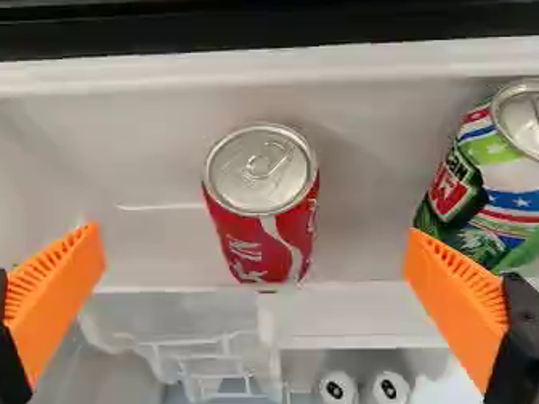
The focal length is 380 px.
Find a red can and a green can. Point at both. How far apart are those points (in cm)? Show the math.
Red can: at (262, 177), depth ≈ 17.5 cm
Green can: at (536, 156), depth ≈ 15.2 cm
Offset across the image ≈ 10.9 cm
Depth offset = 17.5 - 15.2 = 2.3 cm
Distance = √(offset across the image² + depth offset²) = √(10.9² + 2.3²) = 11.1 cm
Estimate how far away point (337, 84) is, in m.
0.186
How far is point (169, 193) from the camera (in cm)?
26.3
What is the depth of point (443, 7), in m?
0.150
